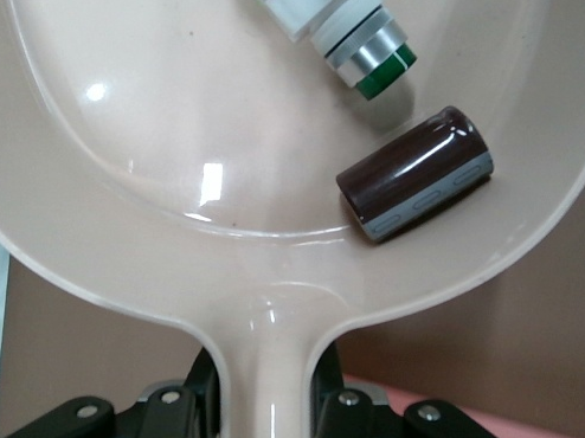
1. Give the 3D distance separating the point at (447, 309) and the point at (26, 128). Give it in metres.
approx 0.294 metres
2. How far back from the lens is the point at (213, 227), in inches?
The camera is 7.6 inches from the point at (213, 227).
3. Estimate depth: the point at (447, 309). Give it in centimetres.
The depth is 34.3 centimetres.
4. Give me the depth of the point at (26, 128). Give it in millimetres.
The depth is 170 millimetres.
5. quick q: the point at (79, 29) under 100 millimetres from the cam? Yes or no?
no
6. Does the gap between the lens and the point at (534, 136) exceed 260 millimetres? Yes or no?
no
